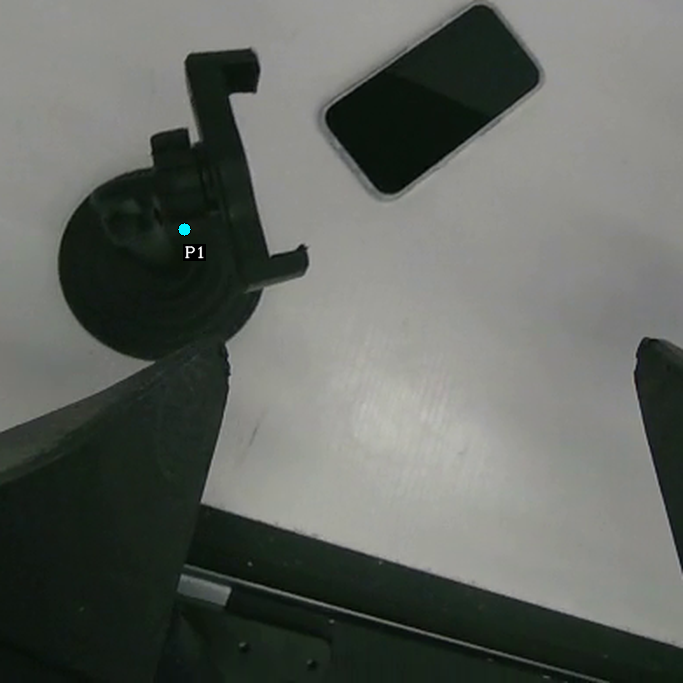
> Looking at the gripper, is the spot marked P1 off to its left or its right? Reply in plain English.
The spot marked P1 lies to the gripper's left.
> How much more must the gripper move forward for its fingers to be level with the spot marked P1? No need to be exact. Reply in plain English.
Along the tool axis, the spot marked P1 sits beyond the tool tip by 7 centimetres.
